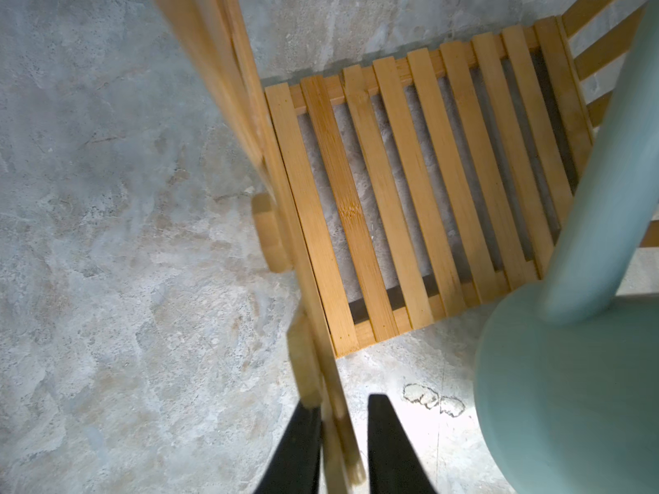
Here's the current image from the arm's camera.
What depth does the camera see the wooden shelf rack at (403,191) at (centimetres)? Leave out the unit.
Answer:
24.5
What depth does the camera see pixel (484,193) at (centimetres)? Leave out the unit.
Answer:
23.8
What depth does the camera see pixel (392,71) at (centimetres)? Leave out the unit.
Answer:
23.8
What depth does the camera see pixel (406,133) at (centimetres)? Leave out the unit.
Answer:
23.8
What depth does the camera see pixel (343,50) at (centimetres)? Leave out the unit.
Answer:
24.8
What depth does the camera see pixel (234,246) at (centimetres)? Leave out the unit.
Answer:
23.6
